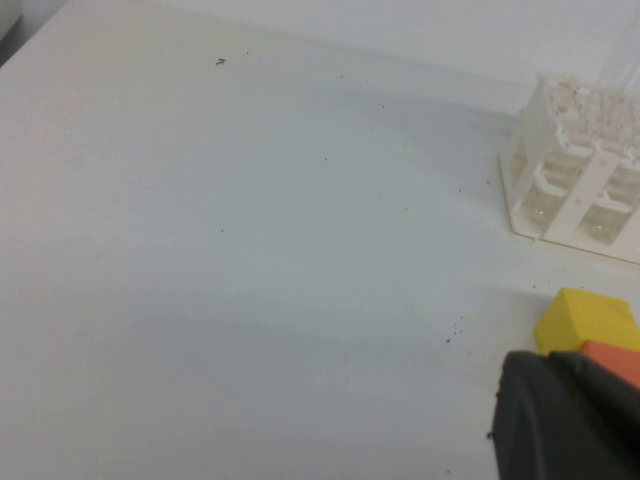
The surface at (x=319, y=261) lies at roughly 12.4 inches from the camera.
Seen from the camera, the surface at (x=620, y=208) lies at a depth of 13.7 inches.
In camera coordinates, the surface at (x=307, y=31) has a depth of 21.8 inches.
